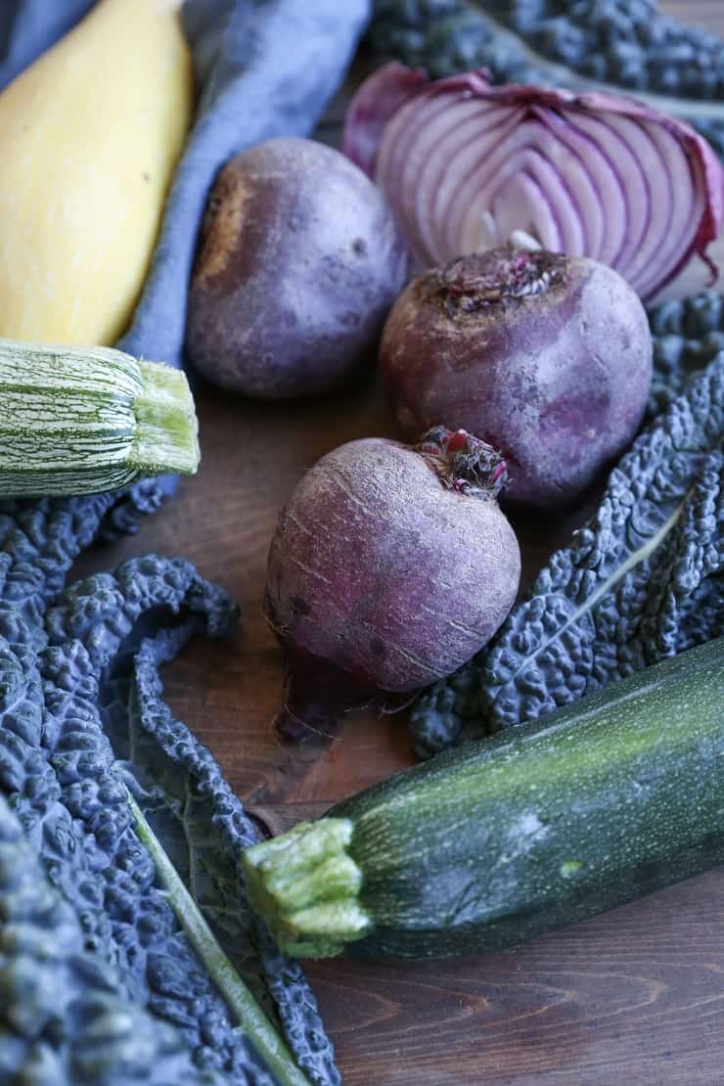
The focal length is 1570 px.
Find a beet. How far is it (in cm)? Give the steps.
Location: (388, 572)
Opposite edges: (289, 731), (472, 435)
Span in pixels = √((472 - 289)² + (731 - 435)²) = 348 px
Physical span ≈ 8.2 cm
Depth = focal length × physical span / span in pixels = 1570 × 8.2 / 348 = 37.0 cm
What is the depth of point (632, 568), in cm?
39.1
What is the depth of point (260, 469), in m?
0.439
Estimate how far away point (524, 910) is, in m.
0.337
